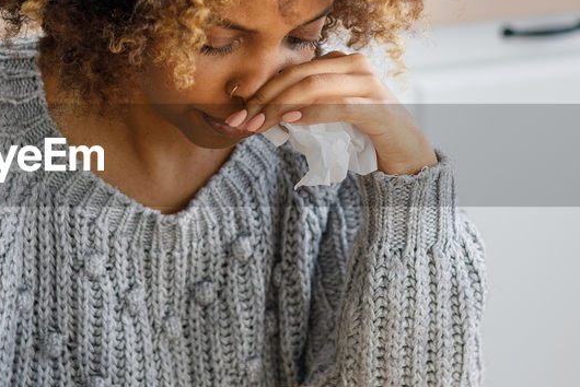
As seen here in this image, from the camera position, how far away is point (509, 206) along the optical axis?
2.26m

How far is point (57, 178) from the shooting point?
1161 millimetres

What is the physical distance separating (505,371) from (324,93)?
1379 millimetres

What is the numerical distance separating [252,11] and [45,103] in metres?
0.24

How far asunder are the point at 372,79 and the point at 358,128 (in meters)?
0.04

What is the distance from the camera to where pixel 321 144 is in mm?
1107

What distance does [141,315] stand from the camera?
118 cm

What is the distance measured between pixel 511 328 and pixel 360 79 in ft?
4.32

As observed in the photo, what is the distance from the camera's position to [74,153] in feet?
3.83

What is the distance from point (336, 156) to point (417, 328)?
144mm

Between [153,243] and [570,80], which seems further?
[570,80]

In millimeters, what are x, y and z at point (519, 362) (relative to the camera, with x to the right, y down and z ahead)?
(355, 263, 2361)

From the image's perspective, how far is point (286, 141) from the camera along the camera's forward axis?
1146 mm

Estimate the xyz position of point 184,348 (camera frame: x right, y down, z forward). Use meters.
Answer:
(-0.09, 0.13, 1.20)

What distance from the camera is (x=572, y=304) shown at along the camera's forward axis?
2.36m

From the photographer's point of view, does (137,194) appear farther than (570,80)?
No

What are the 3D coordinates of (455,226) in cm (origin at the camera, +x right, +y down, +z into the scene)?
(13, 3, 115)

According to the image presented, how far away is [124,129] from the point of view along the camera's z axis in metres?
1.19

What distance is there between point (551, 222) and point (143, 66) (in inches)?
53.3

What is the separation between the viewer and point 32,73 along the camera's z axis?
1169 millimetres
